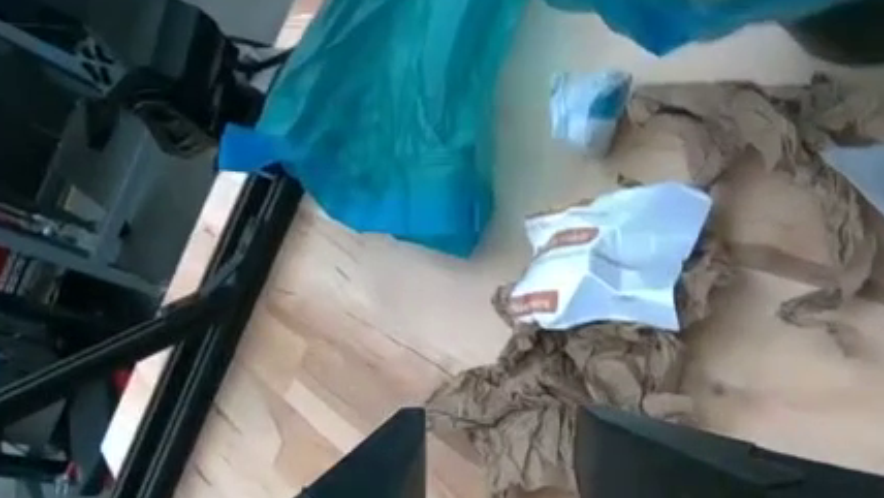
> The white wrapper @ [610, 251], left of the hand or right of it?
right
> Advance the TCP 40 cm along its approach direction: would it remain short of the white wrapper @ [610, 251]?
No
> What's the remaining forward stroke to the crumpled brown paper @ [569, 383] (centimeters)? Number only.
17.1
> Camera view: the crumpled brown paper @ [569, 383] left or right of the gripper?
right
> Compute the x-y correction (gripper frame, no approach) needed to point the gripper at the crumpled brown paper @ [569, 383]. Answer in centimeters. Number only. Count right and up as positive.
[4.8, -7.6]
